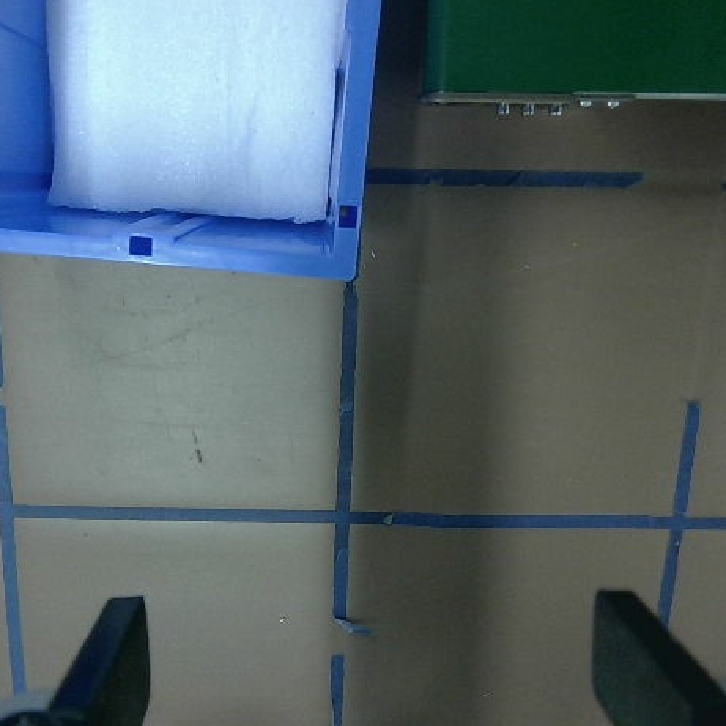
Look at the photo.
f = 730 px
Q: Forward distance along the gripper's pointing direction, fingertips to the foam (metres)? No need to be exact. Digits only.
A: 0.28
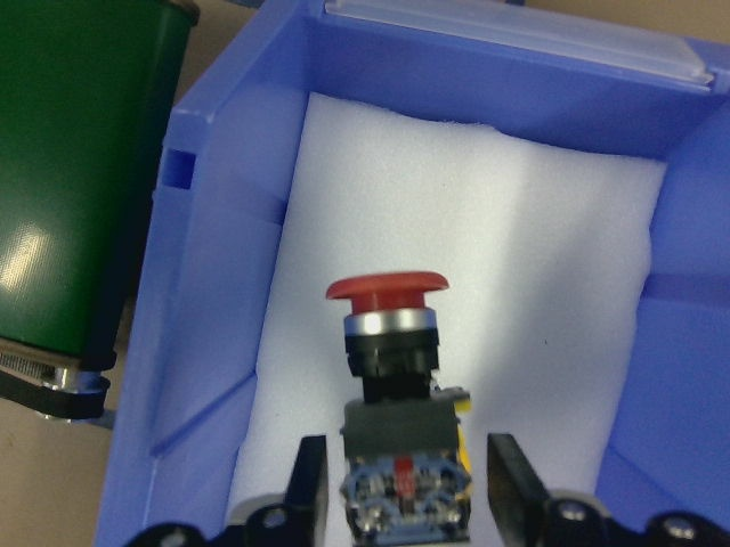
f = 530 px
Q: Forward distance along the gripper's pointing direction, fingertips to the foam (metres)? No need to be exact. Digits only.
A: 0.09
